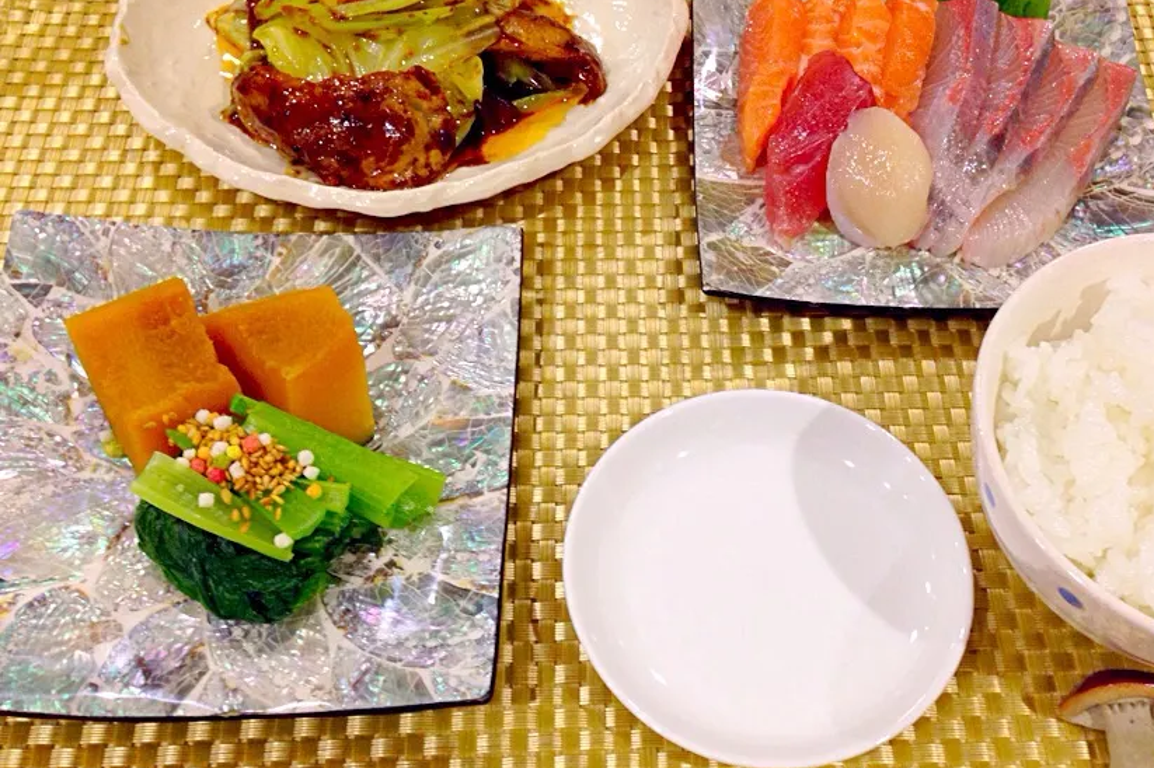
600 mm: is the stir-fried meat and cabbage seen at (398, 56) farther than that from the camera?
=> no
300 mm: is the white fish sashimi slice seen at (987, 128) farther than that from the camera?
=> yes
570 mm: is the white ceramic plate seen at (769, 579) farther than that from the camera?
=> no
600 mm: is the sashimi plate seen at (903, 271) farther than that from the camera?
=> no
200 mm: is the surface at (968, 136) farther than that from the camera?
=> yes
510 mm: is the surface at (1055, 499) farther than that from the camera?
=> no
